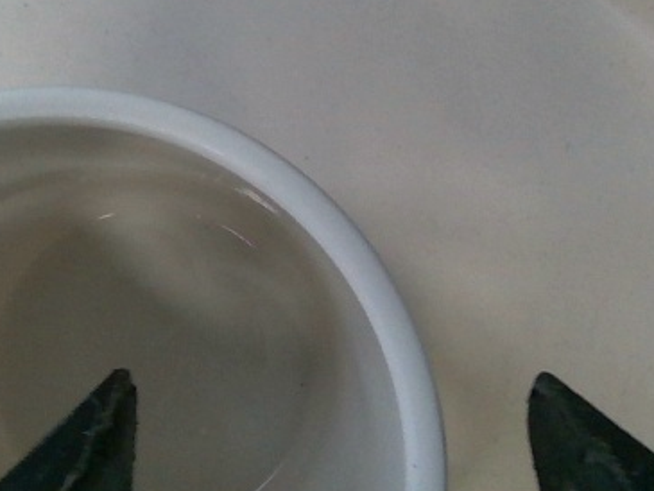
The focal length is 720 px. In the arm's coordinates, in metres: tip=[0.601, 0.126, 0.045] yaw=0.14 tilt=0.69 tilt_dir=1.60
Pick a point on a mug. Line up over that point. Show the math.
Mug: at (239, 260)
Going straight down, the gripper lands at: (330, 392)
Error right in the image ≈ -0.010 m
Error up in the image ≈ 0.027 m
Image right, in the arm's axes = (cos(yaw), sin(yaw)) = (cos(0.14), sin(0.14)) = (0.990, 0.140)
Image up, in the arm's axes = (-sin(yaw), cos(yaw)) = (-0.140, 0.990)
Move = error right × image right + error up × image up = -0.010 × (0.990, 0.140) + 0.027 × (-0.140, 0.990) = (-0.014, 0.025) m
Goal = tip + move = (0.601, 0.126) + (-0.014, 0.025) = (0.587, 0.151) m
Distance to move = √((-0.014)² + 0.025²) = 0.029 m
Lined up already (within 0.02 m)? 0.029 ≥ 0.02, so no
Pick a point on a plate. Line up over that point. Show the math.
Plate: at (561, 153)
Going straight down, the gripper lands at: (330, 392)
Error right in the image ≈ 0.068 m
Error up in the image ≈ 0.056 m
Image right, in the arm's axes = (cos(yaw), sin(yaw)) = (cos(0.14), sin(0.14)) = (0.990, 0.140)
Image up, in the arm's axes = (-sin(yaw), cos(yaw)) = (-0.140, 0.990)
Move = error right × image right + error up × image up = 0.068 × (0.990, 0.140) + 0.056 × (-0.140, 0.990) = (0.059, 0.065) m
Goal = tip + move = (0.601, 0.126) + (0.059, 0.065) = (0.660, 0.191) m
Distance to move = √(0.059² + 0.065²) = 0.088 m
Lined up already (within 0.02 m)? 0.088 ≥ 0.02, so no
